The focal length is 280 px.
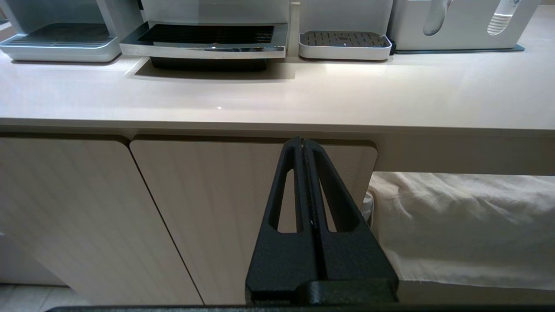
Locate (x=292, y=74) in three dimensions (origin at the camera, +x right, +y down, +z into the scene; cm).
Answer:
(2.8, -16.3, 54.1)

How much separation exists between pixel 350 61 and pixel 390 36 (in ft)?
0.403

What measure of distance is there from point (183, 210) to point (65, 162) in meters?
0.221

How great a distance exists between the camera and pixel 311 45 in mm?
580

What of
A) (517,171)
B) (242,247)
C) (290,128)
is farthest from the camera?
(242,247)

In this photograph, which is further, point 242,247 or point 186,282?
point 186,282

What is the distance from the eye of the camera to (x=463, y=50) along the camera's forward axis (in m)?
0.627

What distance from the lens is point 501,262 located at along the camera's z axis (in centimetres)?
77.4

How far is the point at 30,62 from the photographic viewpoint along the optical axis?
58.6 cm

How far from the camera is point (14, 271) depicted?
1.035m

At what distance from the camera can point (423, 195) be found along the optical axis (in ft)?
2.442

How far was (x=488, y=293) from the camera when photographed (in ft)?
2.585

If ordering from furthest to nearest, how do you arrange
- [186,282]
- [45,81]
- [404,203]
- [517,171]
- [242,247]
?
[186,282], [404,203], [242,247], [45,81], [517,171]

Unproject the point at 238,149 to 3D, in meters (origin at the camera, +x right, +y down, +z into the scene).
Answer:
(-0.064, -0.017, 0.457)

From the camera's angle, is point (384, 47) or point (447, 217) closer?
point (384, 47)

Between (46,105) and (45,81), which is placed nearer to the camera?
(46,105)

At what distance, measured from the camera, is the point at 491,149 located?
1.461 feet

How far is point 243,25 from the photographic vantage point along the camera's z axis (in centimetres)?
57.1

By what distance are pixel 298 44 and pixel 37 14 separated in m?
0.577

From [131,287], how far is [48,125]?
620 mm

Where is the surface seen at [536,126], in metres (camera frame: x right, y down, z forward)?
(0.386, -0.051, 0.423)

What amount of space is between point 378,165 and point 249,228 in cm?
29.8

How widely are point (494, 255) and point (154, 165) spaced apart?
2.910 ft
